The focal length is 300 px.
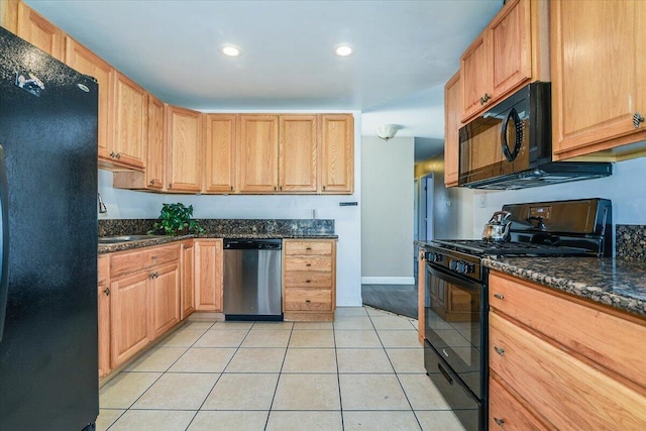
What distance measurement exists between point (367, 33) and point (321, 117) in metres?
1.32

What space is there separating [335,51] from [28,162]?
80.8 inches

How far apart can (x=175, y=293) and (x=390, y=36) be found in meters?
2.75

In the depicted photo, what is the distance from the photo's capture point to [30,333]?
981 mm

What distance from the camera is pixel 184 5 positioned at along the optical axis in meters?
1.85

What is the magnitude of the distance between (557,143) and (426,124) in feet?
9.99

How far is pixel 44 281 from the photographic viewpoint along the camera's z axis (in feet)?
3.40

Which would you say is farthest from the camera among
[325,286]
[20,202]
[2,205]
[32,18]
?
[325,286]

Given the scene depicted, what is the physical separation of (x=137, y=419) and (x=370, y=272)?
375cm

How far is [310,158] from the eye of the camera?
338cm

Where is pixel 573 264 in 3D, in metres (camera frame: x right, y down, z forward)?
(0.96, 0.19, 1.16)

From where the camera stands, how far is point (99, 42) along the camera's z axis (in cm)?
223

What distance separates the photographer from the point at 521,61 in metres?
1.48

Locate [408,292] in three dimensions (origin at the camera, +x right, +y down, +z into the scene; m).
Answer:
(1.21, 1.09, 4.32)

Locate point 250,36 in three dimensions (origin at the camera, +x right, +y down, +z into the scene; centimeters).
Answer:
(-52, -128, 218)

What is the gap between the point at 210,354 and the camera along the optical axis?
2.36 meters

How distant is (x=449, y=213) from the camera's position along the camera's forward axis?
5.67 meters

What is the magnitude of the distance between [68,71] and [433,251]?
1999mm

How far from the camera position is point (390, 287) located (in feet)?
15.3

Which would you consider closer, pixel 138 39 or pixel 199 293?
pixel 138 39

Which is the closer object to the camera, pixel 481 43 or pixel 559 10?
pixel 559 10

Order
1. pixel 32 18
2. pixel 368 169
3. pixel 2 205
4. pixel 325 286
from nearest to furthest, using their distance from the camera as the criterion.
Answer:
1. pixel 2 205
2. pixel 32 18
3. pixel 325 286
4. pixel 368 169

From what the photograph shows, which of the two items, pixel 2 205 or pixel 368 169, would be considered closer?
pixel 2 205
